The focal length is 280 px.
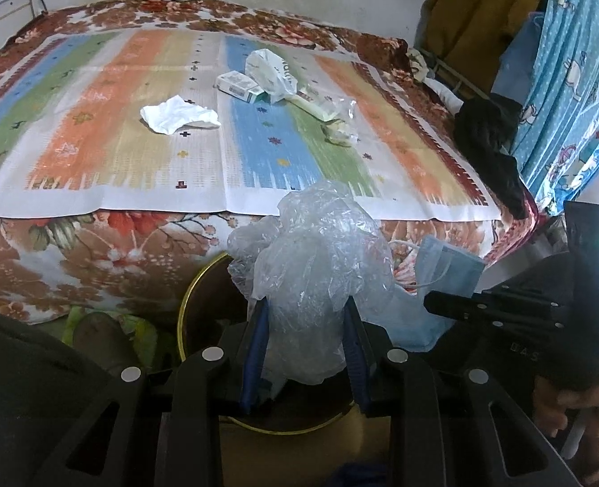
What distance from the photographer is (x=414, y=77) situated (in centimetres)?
109.1

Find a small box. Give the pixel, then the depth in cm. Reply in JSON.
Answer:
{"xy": [240, 85], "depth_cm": 47.4}

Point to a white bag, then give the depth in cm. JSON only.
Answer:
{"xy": [272, 69], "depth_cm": 45.1}

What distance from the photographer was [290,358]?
12.5cm

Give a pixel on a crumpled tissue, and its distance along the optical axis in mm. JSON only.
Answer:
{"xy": [177, 115], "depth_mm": 359}

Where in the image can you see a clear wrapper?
(341, 126)

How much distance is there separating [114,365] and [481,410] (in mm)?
502

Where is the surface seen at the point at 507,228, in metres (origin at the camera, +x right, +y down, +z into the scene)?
(0.581, -0.037, 0.607)

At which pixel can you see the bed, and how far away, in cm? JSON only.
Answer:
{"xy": [130, 157], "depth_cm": 30.5}

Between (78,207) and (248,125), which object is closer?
(78,207)

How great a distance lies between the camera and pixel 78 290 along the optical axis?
317 mm

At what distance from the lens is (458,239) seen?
531 millimetres

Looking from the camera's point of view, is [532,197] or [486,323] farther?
[532,197]

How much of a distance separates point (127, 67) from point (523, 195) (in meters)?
1.122

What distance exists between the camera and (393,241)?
44.4 centimetres

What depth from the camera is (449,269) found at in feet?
0.600

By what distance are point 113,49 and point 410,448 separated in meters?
0.913

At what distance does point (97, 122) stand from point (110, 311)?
0.345 meters

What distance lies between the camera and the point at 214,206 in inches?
12.16

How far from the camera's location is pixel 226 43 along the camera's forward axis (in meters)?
0.679

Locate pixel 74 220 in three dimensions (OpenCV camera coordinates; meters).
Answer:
(-0.260, -0.025, 0.237)

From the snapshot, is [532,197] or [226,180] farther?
[532,197]
